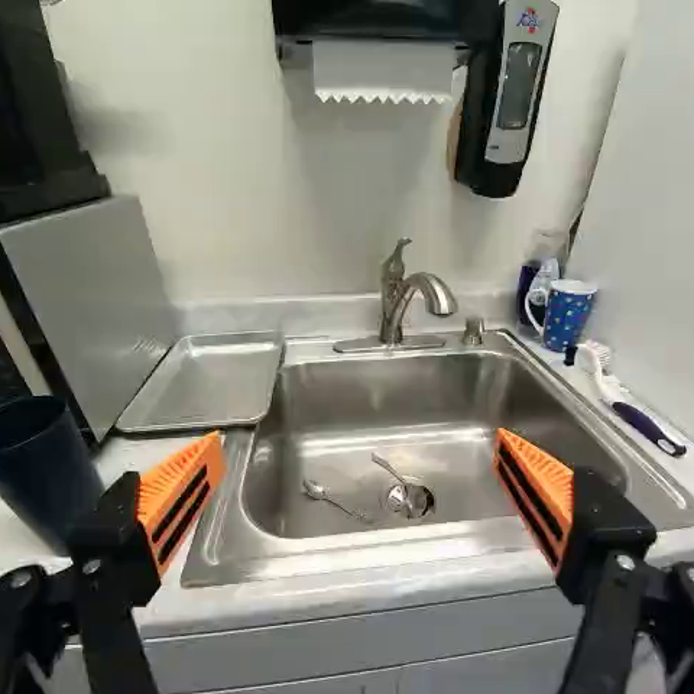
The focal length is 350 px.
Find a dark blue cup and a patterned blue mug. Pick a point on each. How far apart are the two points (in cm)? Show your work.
Dark blue cup: pixel (26, 456), depth ≈ 30.9 cm
Patterned blue mug: pixel (567, 314), depth ≈ 73.1 cm
Offset in the image plane ≈ 77.0 cm
Depth offset = 73.1 - 30.9 = 42.2 cm
Straight-line distance = √(offset in the image plane² + depth offset²) = √(77.0² + 42.2²) = 87.8 cm
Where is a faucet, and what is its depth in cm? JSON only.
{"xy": [395, 297], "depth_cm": 70.3}
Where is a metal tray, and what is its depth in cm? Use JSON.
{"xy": [208, 379], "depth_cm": 69.8}
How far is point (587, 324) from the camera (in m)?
0.759
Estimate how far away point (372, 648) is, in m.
0.426
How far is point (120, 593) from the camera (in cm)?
9.7
